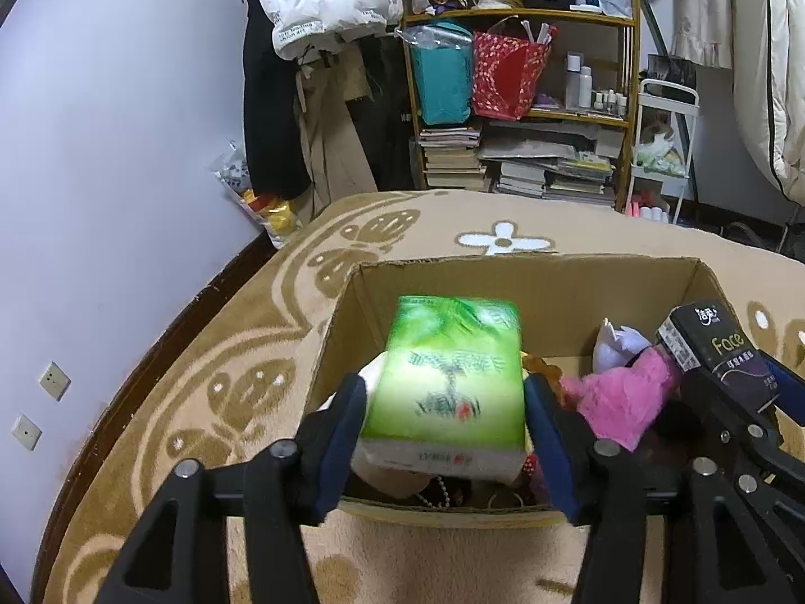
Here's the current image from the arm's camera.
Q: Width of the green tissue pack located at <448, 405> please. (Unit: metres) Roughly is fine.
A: 0.04 m
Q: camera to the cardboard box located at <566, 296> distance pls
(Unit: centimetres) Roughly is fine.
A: 23 cm
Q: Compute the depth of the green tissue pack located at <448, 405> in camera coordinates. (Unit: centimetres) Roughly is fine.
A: 10 cm
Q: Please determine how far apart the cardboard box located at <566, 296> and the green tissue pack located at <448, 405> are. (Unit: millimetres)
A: 160 mm
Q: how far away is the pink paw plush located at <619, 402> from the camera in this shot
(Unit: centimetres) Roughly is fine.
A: 15 cm
